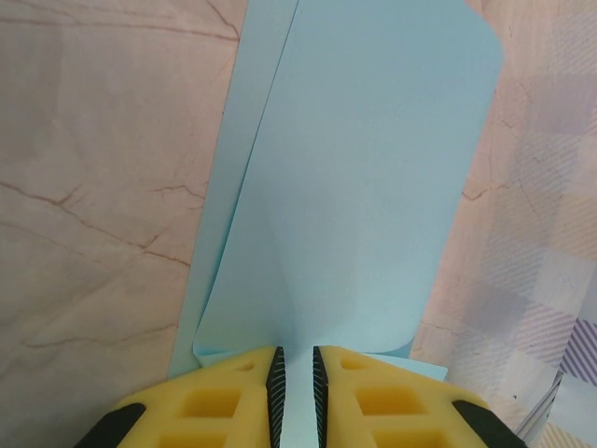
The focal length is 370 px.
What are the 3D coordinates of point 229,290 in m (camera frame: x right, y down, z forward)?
(-0.013, 0.014, 0.077)

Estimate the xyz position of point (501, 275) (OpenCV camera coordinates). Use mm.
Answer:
(117, 28, 205)

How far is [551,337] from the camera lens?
386 millimetres

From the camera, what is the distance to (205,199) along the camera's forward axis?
0.223 feet

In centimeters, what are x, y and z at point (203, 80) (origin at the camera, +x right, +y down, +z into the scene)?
(-1.5, -2.4, 6.2)

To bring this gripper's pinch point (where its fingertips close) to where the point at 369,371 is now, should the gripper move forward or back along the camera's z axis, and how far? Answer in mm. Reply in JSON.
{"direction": "back", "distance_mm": 20}

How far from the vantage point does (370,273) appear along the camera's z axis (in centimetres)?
11.1

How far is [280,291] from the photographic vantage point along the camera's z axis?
88 millimetres

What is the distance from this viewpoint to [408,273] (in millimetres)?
127

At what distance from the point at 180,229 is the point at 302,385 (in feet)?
0.204

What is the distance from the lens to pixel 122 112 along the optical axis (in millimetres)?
55

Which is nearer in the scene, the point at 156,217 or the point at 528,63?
the point at 156,217

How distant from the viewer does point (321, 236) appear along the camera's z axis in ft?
0.302

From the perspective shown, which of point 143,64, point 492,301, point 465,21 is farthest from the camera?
point 492,301

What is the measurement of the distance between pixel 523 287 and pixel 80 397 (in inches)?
10.49

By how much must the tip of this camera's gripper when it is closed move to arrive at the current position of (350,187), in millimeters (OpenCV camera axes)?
(14, -45, 1)

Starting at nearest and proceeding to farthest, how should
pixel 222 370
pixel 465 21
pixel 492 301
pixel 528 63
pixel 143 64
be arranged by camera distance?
pixel 143 64, pixel 222 370, pixel 465 21, pixel 528 63, pixel 492 301

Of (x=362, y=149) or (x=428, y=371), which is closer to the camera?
(x=362, y=149)

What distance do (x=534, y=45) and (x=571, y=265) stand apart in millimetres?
282

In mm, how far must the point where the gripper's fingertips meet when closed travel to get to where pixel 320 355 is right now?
12

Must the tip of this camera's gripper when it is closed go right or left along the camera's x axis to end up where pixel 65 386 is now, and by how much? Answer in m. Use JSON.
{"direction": "left", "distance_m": 0.038}

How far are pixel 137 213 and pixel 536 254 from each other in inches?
10.50

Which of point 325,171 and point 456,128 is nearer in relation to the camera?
point 325,171

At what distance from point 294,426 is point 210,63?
9.8 centimetres

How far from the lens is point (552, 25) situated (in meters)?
0.157

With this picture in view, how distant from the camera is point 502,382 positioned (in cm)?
28.1

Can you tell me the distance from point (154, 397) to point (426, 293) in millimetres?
109
